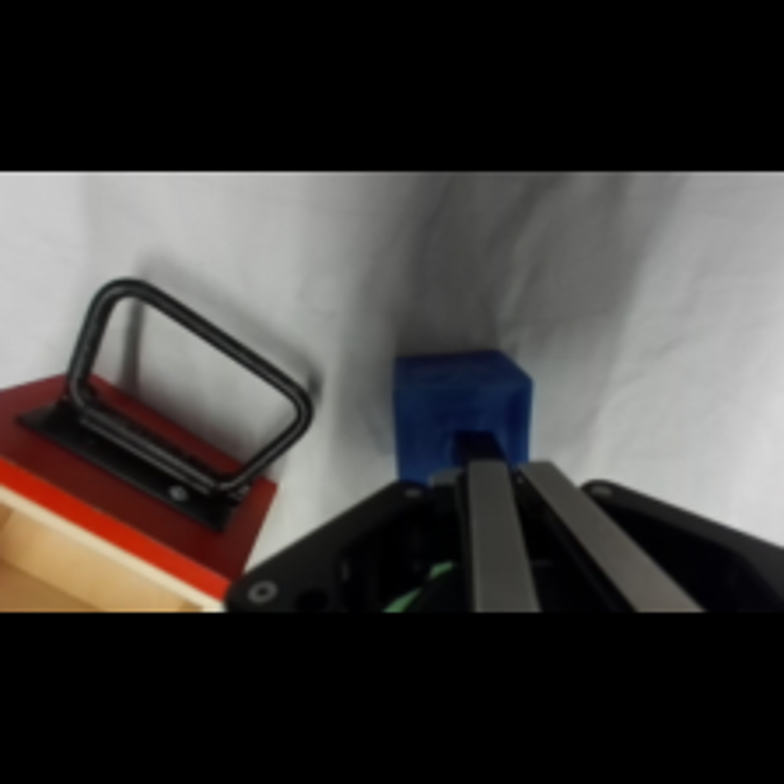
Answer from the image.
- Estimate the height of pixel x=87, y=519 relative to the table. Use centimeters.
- 8.2 cm
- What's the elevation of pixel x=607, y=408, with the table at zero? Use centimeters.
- 0.0 cm
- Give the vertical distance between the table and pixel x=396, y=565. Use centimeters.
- 12.4 cm
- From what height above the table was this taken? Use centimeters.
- 21.2 cm
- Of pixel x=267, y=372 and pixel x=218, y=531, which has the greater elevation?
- Pixel x=218, y=531
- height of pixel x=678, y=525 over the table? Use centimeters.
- 13.2 cm
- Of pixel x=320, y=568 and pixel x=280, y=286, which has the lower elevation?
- Pixel x=280, y=286
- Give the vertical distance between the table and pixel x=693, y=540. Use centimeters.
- 13.6 cm
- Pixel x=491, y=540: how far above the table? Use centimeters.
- 13.8 cm
